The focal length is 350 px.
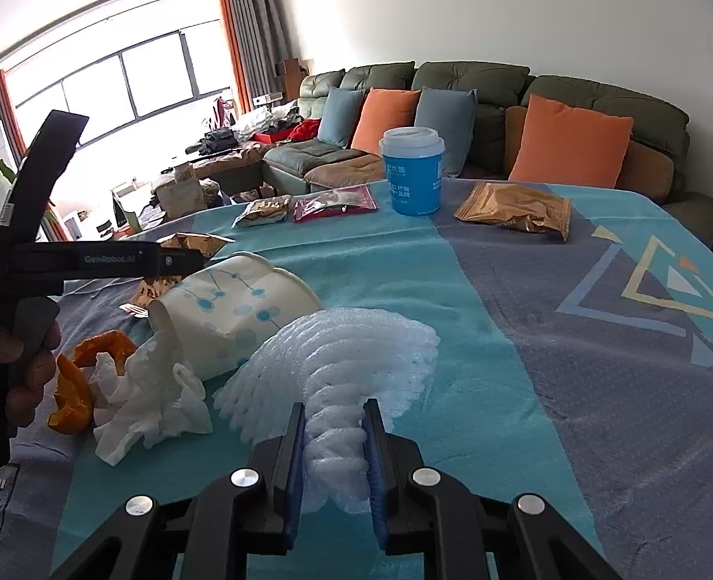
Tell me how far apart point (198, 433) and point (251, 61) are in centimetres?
389.3

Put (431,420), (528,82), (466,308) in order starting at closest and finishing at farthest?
1. (431,420)
2. (466,308)
3. (528,82)

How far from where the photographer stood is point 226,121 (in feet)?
10.825

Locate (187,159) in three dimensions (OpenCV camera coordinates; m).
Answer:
(-1.424, -1.169, 2.591)

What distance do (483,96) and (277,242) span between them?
1.429m

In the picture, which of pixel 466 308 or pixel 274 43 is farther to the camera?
pixel 274 43

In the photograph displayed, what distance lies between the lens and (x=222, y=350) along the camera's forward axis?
0.506 ft

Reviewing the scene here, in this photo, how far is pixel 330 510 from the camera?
4.43 inches

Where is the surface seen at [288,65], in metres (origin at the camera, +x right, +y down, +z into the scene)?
(-0.638, -2.327, 2.972)

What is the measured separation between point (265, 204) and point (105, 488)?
31.1 centimetres

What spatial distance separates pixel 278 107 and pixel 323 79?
596 millimetres

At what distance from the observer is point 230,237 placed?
0.325 metres

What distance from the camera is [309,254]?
277 mm

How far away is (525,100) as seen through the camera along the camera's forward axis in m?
1.162

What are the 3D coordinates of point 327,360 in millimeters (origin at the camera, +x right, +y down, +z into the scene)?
(-10, 25, 123)

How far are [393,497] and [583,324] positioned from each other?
174 mm

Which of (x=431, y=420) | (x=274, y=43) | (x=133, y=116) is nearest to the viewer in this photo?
(x=431, y=420)

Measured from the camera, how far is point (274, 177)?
216.9cm

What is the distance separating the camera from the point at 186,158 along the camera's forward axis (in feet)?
8.939

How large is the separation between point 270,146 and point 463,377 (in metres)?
2.469

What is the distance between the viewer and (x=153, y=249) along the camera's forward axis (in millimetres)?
163

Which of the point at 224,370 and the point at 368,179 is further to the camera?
the point at 368,179

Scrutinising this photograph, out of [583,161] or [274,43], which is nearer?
[583,161]
